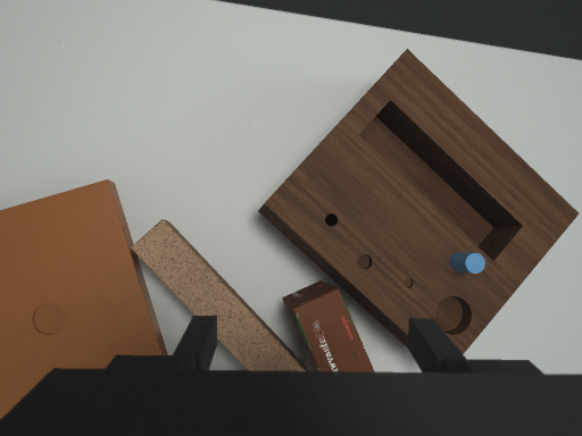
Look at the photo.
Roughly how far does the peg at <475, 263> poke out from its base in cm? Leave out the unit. 2.4
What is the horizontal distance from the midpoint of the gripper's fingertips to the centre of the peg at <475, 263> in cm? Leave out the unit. 13.1
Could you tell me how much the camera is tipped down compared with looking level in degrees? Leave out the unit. 83
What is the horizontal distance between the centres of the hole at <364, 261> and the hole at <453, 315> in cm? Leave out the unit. 7.2
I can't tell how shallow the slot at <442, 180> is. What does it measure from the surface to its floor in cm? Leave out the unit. 4.1
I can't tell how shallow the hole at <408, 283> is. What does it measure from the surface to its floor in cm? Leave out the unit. 0.4
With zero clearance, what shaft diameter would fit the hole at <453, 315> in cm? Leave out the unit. 2.6
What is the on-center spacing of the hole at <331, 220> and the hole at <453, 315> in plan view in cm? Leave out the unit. 10.7
